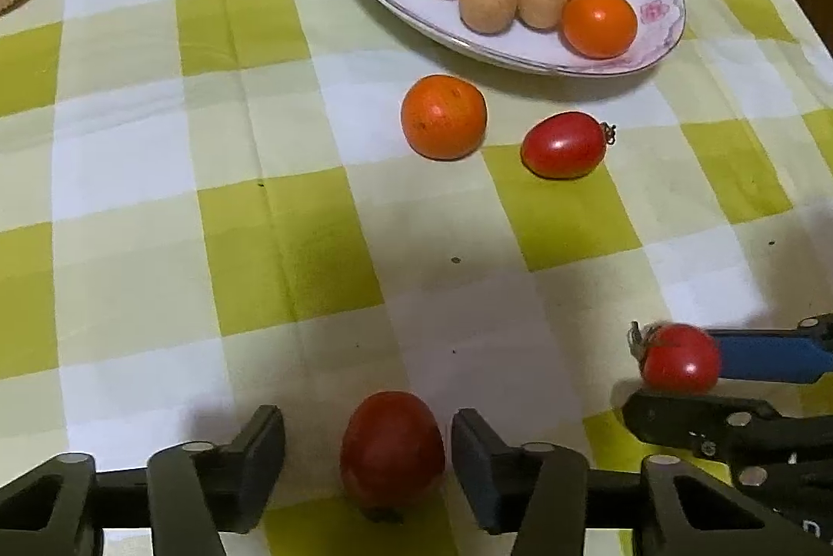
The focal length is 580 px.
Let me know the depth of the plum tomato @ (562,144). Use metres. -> 0.208 meters
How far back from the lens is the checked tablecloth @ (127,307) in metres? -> 0.179 meters
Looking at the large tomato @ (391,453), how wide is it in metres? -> 0.029 meters
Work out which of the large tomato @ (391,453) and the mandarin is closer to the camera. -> the large tomato
